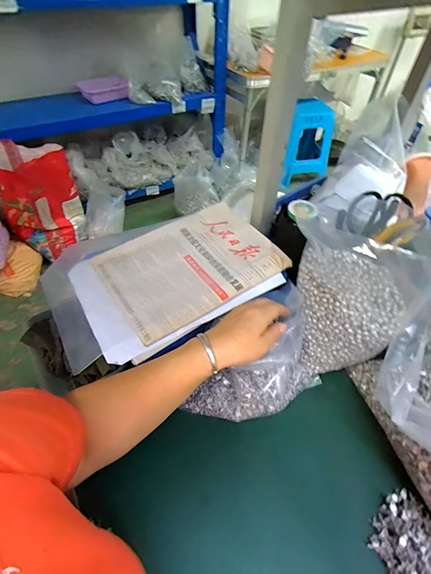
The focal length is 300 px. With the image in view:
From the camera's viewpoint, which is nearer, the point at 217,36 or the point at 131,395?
the point at 131,395

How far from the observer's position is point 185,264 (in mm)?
493

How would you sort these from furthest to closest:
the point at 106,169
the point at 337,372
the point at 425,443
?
1. the point at 106,169
2. the point at 337,372
3. the point at 425,443

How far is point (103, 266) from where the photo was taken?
485 mm

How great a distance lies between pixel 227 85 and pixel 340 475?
5.887ft

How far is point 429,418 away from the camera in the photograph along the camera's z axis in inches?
12.59

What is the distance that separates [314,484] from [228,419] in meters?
0.135

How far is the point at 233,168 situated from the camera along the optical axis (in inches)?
76.96

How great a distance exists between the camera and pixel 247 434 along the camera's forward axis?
43.1 centimetres

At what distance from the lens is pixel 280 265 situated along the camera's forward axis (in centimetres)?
49.6

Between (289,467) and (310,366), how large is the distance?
142 mm

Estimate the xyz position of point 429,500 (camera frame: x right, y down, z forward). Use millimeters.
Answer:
(240, 240, 341)

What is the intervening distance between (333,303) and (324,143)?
1.944 meters

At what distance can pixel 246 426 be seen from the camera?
435mm

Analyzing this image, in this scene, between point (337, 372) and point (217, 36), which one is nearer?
point (337, 372)

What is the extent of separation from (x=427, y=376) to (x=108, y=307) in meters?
0.435

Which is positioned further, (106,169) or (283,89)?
(106,169)

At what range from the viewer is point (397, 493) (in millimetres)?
380

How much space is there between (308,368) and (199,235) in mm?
285

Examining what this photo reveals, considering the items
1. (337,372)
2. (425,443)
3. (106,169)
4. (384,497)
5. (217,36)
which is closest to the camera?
(425,443)

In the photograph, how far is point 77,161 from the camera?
67.29 inches

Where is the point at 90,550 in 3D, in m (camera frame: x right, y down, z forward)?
(-0.092, 0.193, 0.222)

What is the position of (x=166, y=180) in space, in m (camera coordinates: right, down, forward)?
(-0.327, -0.710, 2.010)
